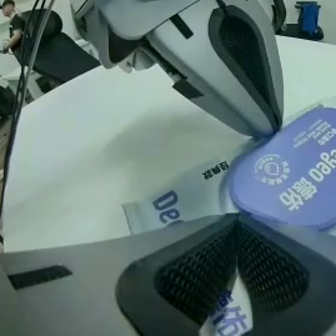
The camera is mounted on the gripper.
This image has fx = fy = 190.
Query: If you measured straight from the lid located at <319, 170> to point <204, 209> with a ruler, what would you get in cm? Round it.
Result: 8 centimetres
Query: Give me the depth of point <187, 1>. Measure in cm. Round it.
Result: 7 centimetres
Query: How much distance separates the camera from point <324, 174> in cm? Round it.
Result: 9 centimetres
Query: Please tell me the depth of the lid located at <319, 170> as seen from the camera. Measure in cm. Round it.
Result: 9 centimetres
